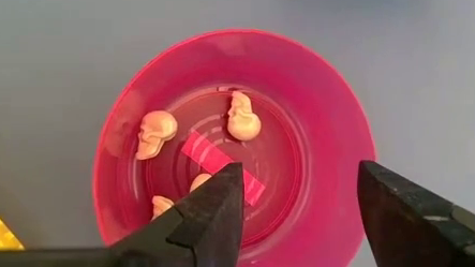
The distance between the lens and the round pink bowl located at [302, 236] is 18.0 cm.
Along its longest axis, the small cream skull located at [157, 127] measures 2.1 cm.
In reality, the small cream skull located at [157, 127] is 1.3 cm wide.
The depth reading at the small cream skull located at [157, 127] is 15.7 cm.
